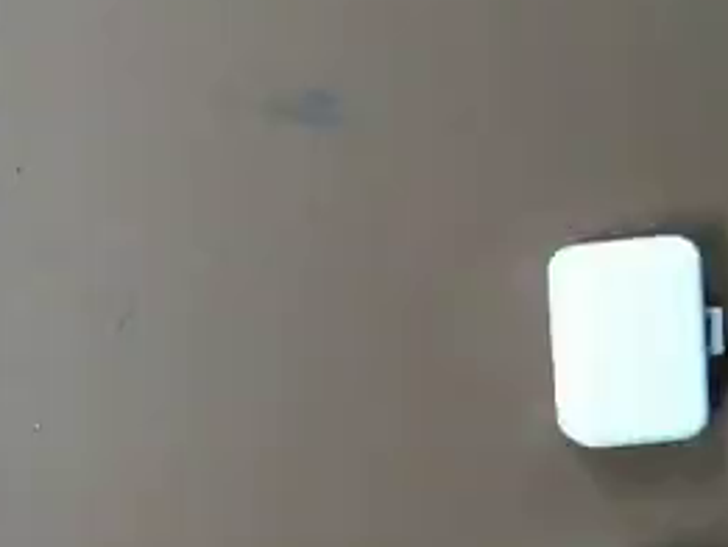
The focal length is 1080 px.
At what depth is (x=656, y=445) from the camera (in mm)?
638

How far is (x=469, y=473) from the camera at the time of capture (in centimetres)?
62.1

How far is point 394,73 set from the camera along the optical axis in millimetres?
607

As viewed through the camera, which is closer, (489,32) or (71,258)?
(71,258)

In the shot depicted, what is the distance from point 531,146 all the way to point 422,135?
0.197 feet

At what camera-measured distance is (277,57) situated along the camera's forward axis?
1.954 ft

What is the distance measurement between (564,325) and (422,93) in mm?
147

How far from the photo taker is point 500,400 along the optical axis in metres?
0.622

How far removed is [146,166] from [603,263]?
24.8 centimetres

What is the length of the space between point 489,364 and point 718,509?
15.6cm

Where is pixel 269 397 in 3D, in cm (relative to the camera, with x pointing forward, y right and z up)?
(60.0, -5.3, -6.9)

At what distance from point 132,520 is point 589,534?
259 millimetres

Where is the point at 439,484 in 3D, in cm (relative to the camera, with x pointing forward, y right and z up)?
(61.8, 4.1, -11.9)

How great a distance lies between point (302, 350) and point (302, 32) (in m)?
0.172

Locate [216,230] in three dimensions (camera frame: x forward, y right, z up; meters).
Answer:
(0.592, -0.082, 0.023)

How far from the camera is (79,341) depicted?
0.580m

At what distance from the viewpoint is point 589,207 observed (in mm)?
628

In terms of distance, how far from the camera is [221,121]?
0.591 meters

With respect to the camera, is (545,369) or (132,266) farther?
(545,369)

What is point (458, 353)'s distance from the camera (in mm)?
618
